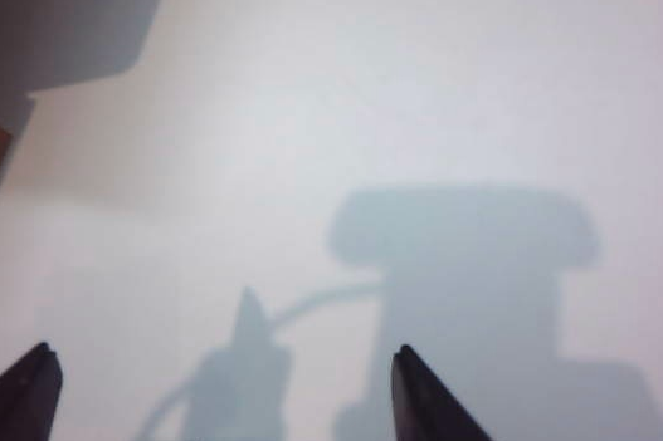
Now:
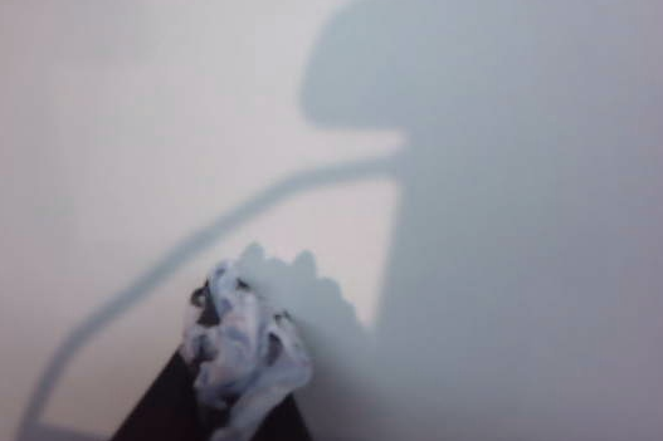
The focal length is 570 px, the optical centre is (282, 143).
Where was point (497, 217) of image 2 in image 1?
[365, 376]
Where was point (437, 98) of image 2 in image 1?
[333, 304]
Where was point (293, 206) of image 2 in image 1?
[250, 368]
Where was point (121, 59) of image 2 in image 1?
[146, 271]
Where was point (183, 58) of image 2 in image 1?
[186, 273]
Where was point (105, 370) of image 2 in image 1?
out of view
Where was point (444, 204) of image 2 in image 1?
[337, 367]
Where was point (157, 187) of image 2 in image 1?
[164, 356]
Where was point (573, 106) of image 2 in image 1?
[402, 312]
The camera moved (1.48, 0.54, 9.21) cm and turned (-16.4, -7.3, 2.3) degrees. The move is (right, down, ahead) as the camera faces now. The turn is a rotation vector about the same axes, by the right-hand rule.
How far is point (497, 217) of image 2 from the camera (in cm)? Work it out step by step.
In image 1: (365, 376)
Lens distortion: small
With the camera's turn undone = (365, 376) rotated by (16.4, 7.3, -2.3) degrees = (439, 200)
Parallax in x = 439 - 497 = -58 px
Pixels from centre = 439 - 282 = 157 px
Depth = (focal length * move right - pixels from centre * move ahead) / parallax = (570 * 1.48 - 157 * 9.21) / (-58) = (843.6 - 1445.97) / (-58) = -602.37 / (-58) = 10.4 cm
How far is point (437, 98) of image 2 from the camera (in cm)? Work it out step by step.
In image 1: (333, 304)
Lens distortion: small
With the camera's turn undone = (333, 304) rotated by (16.4, 7.3, -2.3) degrees = (408, 134)
Parallax in y = 134 - 98 = 36 px
Pixels from centre = 134 - 143 = -9 px
Depth = (focal length * move down - pixels from centre * move ahead) / parallax = (570 * 0.54 - (-9) * 9.21) / 36 = (307.8 - (-82.89)) / 36 = 390.69 / 36 = 10.9 cm
